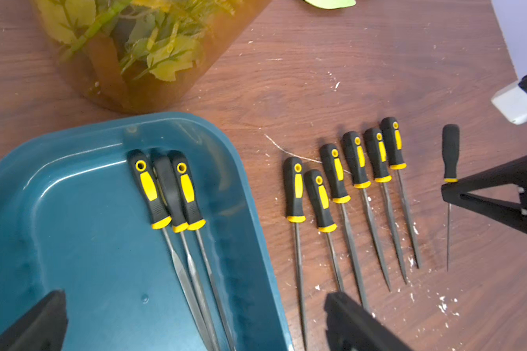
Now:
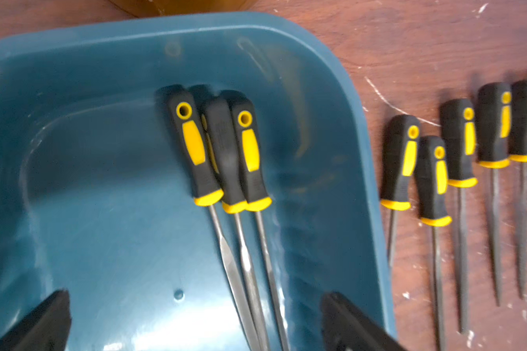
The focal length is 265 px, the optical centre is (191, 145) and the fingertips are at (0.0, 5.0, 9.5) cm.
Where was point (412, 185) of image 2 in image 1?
[308, 204]
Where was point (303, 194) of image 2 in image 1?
[227, 215]
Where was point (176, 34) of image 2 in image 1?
[134, 125]
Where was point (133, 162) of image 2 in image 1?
[108, 202]
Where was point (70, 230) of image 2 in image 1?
[64, 254]
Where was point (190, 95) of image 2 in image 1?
[144, 155]
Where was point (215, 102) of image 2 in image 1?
[161, 158]
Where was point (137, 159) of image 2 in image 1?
[111, 200]
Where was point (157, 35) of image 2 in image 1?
[122, 127]
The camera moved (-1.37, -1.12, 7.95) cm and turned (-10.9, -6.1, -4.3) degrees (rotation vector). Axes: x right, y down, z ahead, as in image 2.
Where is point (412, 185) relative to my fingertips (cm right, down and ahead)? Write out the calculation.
Same point in image 1: (308, 204)
Lens distortion: small
Corrected for the turn = (308, 204) rotated by (10.9, 6.1, 4.3) degrees = (337, 164)
Parallax in x = 337 − 412 = -75 px
Pixels from centre = 337 − 191 = 146 px
Depth = (focal length × move right − pixels from centre × move ahead) / parallax = (265 × (-1.37) − 146 × 7.95) / (-75) = (-363.05 − 1160.7) / (-75) = -1523.75 / (-75) = 20.3 cm
Right of the camera ≈ 16.9 cm
Down from the camera ≈ 2.8 cm
From the fingertips = (right, down, depth) − fingertips = (16.9, 2.8, 20.3) − (0.0, 5.0, 9.5) = (16.9, -2.2, 10.8) cm
Would the fingertips close on that exact spot? no
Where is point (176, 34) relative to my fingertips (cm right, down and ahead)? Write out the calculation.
Same point in image 1: (134, 125)
Lens distortion: small, but non-square pixels can throw off triangulation
Depth ≈ 9.2 cm
Right of the camera ≈ -0.5 cm
Down from the camera ≈ -3.6 cm
From the fingertips = (right, down, depth) − fingertips = (-0.5, -3.6, 9.2) − (0.0, 5.0, 9.5) = (-0.5, -8.6, -0.3) cm
Would the fingertips close on that exact spot? no
